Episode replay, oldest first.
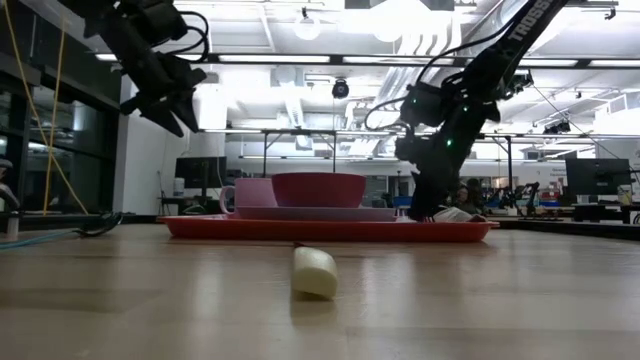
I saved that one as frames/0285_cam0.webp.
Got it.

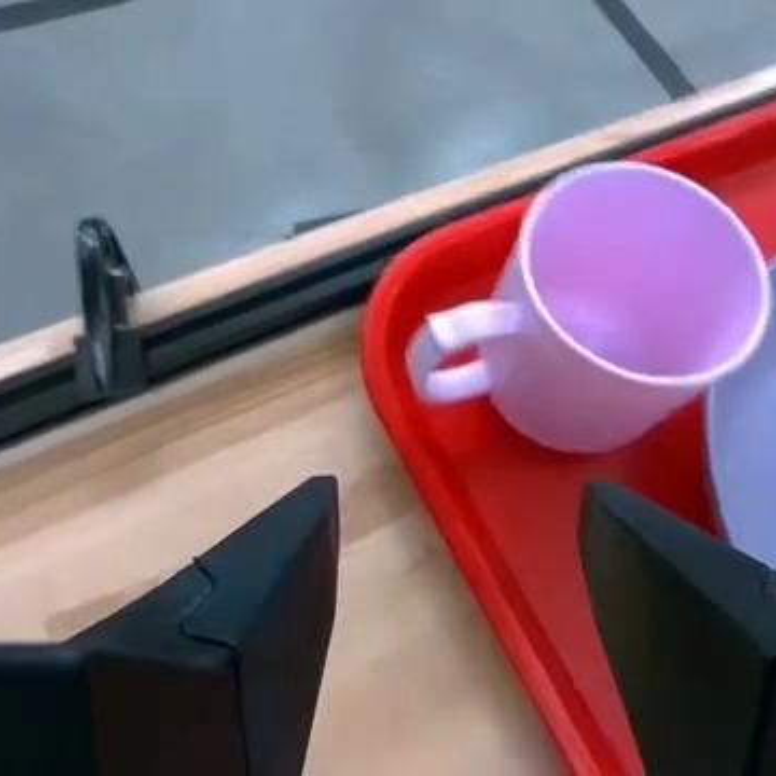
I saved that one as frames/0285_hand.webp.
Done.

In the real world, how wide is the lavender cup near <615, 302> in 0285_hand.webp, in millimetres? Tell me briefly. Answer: The lavender cup near <615, 302> in 0285_hand.webp: about 76 mm.
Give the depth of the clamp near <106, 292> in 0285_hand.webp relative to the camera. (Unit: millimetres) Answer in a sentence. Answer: The clamp near <106, 292> in 0285_hand.webp sits about 272 mm away.
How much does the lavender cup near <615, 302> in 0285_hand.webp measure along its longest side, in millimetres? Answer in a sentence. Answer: My estimate is 114 mm.
